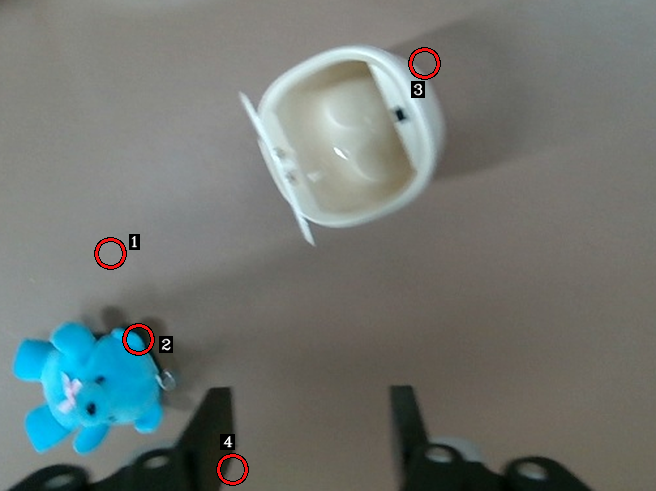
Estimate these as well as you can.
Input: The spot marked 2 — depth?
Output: approx. 70 cm
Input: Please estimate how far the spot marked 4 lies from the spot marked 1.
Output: approx. 36 cm
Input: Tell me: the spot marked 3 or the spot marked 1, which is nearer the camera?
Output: the spot marked 3
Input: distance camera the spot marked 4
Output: approx. 76 cm
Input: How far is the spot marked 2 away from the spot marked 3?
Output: approx. 52 cm
